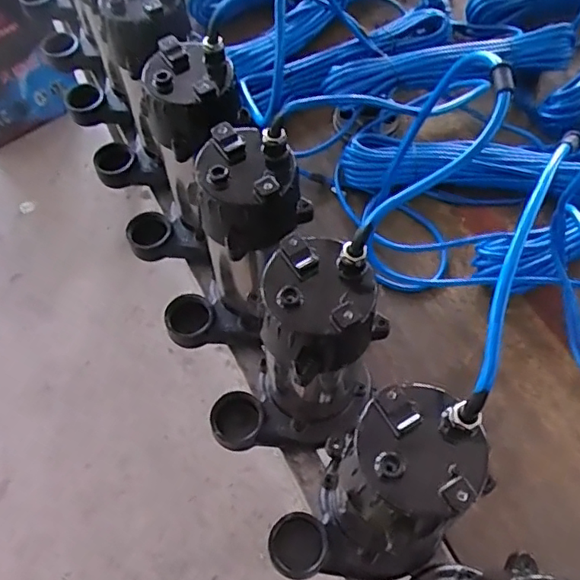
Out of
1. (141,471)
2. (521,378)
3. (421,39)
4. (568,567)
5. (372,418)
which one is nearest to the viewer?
(372,418)

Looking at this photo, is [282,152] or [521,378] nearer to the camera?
[282,152]

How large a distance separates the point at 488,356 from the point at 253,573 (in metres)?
1.115

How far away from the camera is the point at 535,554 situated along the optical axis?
1.779ft

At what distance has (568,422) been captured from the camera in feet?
1.971

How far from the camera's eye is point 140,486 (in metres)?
1.307

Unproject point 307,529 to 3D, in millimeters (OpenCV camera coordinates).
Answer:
(17, 221, 520)

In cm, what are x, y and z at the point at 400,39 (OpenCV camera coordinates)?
(16.2, -36.6, 83.3)

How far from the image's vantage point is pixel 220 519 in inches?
51.24

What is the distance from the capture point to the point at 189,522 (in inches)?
52.65

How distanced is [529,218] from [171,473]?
3.873 ft

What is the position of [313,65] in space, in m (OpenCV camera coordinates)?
(0.033, -0.317, 0.801)

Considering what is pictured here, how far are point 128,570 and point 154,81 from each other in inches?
44.25

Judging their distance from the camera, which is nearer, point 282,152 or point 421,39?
point 282,152

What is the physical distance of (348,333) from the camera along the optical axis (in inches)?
17.34

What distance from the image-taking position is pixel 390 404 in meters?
0.363

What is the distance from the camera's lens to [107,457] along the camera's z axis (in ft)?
4.393

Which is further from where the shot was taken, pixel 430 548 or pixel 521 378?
pixel 521 378

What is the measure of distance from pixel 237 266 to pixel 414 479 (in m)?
0.281

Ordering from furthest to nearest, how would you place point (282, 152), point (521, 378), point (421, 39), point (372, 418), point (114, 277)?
point (114, 277) > point (421, 39) > point (521, 378) > point (282, 152) > point (372, 418)

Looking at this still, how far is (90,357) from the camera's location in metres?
1.455

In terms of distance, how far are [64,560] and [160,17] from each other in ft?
3.894

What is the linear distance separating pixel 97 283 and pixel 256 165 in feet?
3.621
